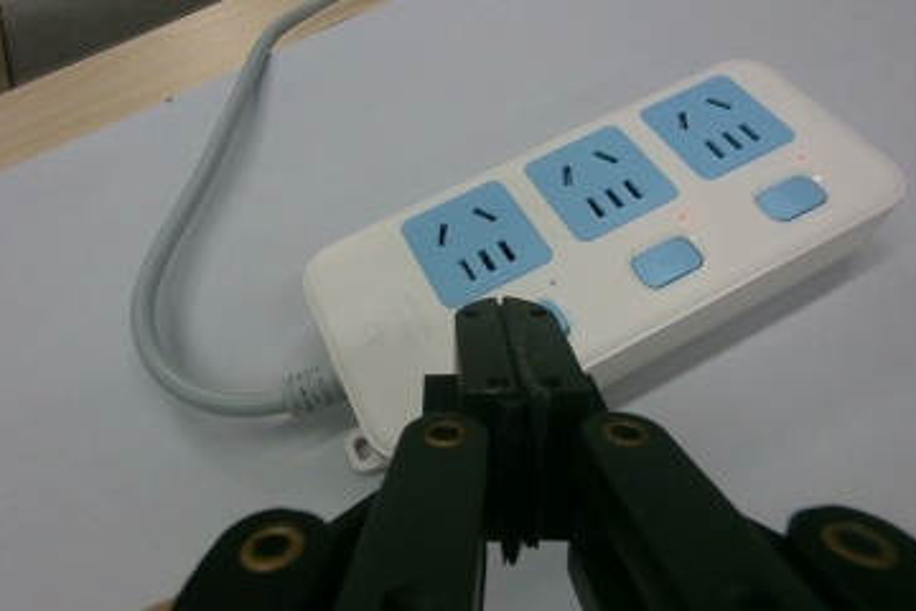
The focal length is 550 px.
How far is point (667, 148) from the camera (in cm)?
16.7
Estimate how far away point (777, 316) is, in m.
0.17
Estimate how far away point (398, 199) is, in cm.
21.0
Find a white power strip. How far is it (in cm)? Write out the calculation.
Pixel: (660, 220)
Edge pixels: (339, 375), (853, 134)
Span in the image = √((853 - 339)² + (375 - 134)²) = 568 px
True span ≈ 16.4 cm
Distance from the camera = focal length × true span / span in the image = 550 × 16.4 / 568 = 15.9 cm
